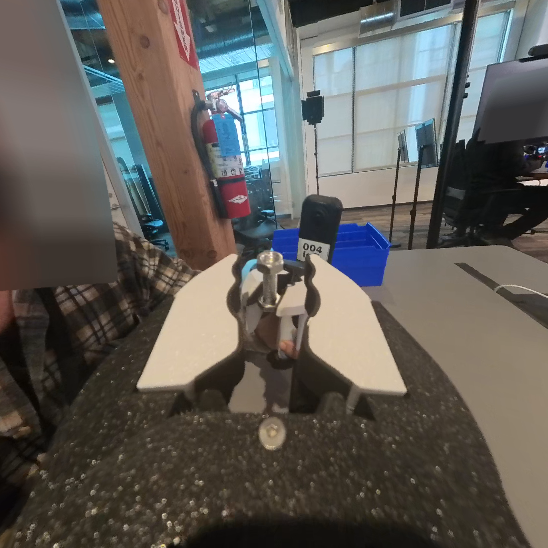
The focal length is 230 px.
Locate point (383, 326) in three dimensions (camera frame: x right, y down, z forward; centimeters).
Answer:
(3.9, 1.9, 8.1)

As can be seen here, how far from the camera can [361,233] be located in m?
0.67

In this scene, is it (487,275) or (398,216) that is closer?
(487,275)

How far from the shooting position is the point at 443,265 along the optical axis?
0.59 metres

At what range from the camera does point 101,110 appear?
3442 millimetres

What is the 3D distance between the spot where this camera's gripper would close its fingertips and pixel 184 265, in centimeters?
39.2

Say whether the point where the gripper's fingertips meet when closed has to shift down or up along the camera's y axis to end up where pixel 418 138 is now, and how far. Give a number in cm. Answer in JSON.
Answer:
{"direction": "up", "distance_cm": 100.4}

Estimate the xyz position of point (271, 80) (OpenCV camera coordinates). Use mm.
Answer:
(-45, -3219, 3827)

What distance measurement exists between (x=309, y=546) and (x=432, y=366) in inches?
2.14

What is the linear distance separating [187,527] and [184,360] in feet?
0.12

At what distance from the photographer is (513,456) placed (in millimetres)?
221

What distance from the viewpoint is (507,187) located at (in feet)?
5.93

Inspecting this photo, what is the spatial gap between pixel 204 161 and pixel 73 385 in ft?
2.16

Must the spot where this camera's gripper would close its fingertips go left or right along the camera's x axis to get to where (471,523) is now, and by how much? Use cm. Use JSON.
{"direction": "right", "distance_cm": 3.3}

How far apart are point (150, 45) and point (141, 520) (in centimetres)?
89.8

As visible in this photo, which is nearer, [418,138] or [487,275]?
[487,275]

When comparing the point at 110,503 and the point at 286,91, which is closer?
the point at 110,503

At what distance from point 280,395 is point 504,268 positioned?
60.4 cm

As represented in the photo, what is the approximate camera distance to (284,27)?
2942 millimetres

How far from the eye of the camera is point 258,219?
294.7 cm

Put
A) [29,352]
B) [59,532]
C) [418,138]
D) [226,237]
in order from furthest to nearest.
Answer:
1. [418,138]
2. [226,237]
3. [29,352]
4. [59,532]

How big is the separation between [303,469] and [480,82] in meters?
6.13

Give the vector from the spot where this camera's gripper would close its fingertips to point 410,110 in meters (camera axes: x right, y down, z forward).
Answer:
(2.515, -2.998, 4.081)

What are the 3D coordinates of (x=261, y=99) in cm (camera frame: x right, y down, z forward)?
(-23.0, -309.5, 407.1)

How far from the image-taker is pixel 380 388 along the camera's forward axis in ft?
0.20

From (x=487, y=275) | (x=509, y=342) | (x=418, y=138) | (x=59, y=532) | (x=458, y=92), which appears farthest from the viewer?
(x=418, y=138)

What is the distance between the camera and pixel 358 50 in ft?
12.93
